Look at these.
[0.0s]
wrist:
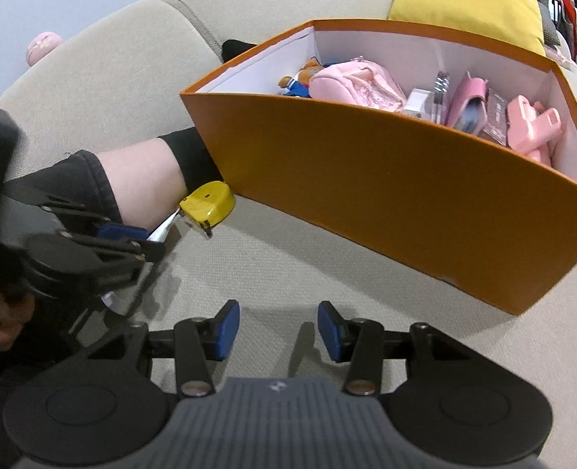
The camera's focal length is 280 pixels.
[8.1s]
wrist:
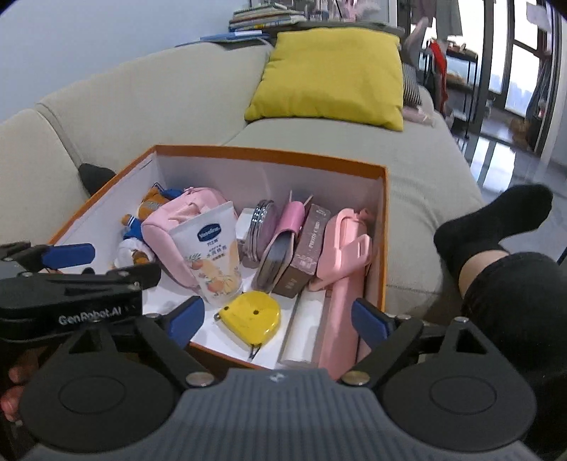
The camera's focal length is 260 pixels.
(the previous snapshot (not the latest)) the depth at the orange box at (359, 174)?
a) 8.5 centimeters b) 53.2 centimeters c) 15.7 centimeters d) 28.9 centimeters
c
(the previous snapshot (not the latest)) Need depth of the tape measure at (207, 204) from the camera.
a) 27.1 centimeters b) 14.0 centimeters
a
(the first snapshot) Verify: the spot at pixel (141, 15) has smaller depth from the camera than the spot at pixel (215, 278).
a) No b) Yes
a
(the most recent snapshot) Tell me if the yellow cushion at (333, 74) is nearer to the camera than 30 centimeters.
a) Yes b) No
b
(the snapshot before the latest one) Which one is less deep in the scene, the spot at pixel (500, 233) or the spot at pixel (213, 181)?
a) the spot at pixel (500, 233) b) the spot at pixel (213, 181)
a
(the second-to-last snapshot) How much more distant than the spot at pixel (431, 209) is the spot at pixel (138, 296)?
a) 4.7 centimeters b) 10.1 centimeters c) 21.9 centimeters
b
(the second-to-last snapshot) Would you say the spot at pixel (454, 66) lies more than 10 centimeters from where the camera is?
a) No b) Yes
b
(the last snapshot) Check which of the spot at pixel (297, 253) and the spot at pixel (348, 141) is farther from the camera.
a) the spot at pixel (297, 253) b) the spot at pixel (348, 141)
b
